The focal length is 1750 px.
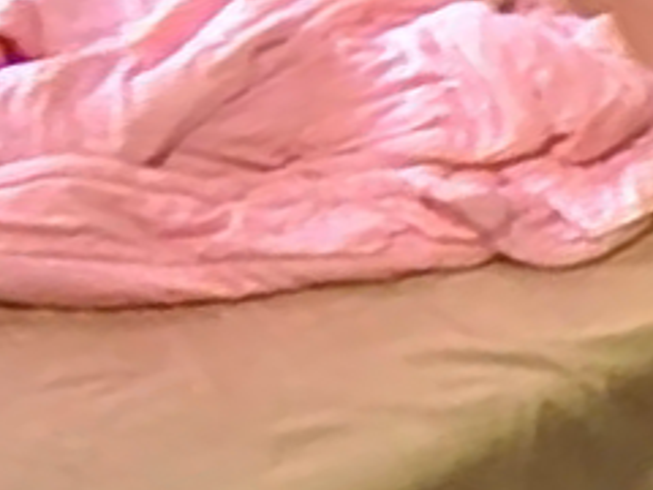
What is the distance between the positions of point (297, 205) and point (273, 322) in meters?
0.14

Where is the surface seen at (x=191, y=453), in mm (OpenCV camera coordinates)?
(-115, 179, 1523)

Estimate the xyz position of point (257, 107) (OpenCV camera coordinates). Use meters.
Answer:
(-0.071, -0.141, 1.795)

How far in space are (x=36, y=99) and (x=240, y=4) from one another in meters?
0.24

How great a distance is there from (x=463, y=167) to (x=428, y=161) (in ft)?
0.13

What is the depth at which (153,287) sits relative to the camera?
65.95 inches

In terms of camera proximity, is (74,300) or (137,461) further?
(74,300)

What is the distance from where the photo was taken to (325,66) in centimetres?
180.6

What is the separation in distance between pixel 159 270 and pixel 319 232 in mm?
156

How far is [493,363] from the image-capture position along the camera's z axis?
1558mm

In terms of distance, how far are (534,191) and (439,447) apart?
323mm

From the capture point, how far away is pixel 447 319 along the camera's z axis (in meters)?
1.62

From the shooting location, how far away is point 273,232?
5.494 ft

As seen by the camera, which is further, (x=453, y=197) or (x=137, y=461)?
(x=453, y=197)

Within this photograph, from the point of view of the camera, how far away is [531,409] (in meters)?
1.53

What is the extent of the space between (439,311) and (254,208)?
0.712 feet

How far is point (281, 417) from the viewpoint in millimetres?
1535

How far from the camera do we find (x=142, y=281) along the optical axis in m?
1.68

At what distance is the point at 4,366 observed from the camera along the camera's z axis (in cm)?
165.5

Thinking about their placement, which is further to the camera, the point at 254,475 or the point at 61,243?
the point at 61,243

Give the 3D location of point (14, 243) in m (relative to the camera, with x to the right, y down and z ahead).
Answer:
(-0.298, -0.002, 1.706)
